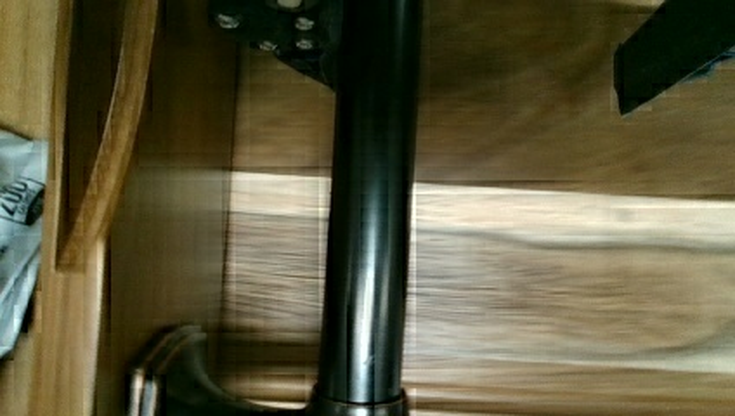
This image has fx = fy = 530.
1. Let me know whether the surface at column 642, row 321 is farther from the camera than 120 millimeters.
Yes
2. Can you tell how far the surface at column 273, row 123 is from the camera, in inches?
Roughly 8 inches.
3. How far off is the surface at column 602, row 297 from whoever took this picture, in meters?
0.20 meters from the camera.
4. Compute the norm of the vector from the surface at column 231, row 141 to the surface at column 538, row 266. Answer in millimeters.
Around 122 millimeters.
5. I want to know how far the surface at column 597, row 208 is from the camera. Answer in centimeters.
Maybe 20 centimeters.
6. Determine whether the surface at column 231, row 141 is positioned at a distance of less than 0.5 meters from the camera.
Yes
